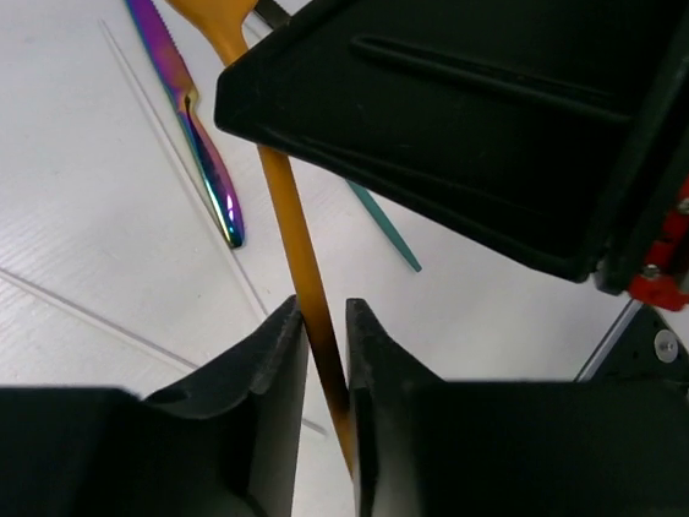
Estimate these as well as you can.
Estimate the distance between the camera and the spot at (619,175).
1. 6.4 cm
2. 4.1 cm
1.
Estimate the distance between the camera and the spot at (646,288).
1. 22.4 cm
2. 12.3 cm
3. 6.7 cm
3.
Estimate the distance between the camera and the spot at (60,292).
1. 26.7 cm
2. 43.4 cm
1.
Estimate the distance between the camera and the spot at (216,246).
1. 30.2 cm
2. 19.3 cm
1.
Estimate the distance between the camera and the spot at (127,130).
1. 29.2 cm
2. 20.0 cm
1.
